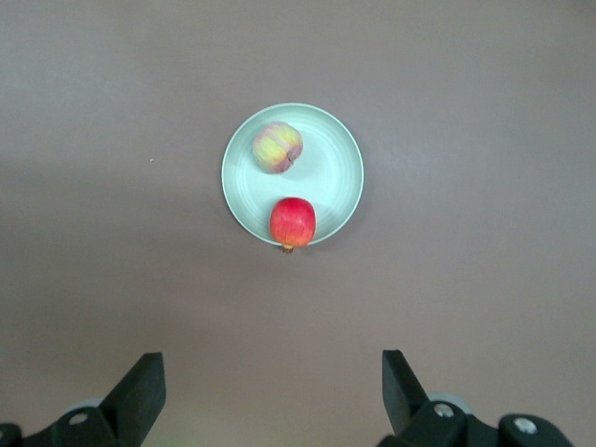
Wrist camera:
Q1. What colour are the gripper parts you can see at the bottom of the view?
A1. The gripper parts at the bottom are black.

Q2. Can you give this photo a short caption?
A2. Two fruits and a plate

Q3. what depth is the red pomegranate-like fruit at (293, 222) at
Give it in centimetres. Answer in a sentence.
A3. The distance from the camera to the red pomegranate-like fruit at (293, 222) is 54.9 centimeters.

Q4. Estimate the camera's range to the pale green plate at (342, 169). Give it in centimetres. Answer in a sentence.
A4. Looking through the camera, the pale green plate at (342, 169) is about 60.0 centimeters away.

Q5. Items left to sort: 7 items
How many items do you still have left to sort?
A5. 7 items

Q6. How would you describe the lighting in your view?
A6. Dim and soft

